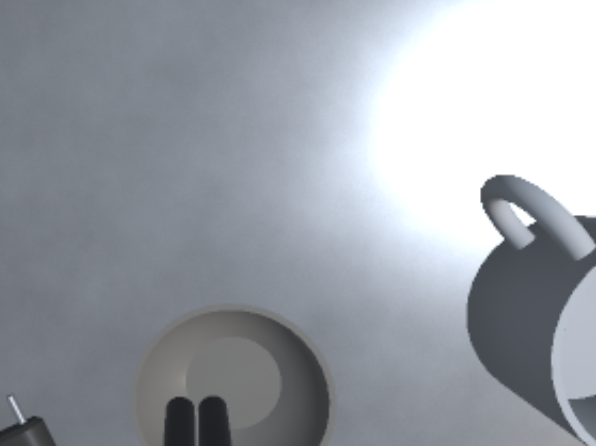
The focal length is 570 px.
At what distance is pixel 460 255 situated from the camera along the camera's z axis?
0.291 m

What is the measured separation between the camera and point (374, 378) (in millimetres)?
290

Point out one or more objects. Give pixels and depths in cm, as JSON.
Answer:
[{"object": "bowl", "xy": [255, 389], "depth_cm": 28.0}]

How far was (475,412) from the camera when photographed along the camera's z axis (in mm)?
295

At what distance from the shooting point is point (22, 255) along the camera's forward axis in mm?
271

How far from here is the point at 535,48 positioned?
0.290 metres

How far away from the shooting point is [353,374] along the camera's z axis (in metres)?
0.289

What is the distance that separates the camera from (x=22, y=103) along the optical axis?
268 mm
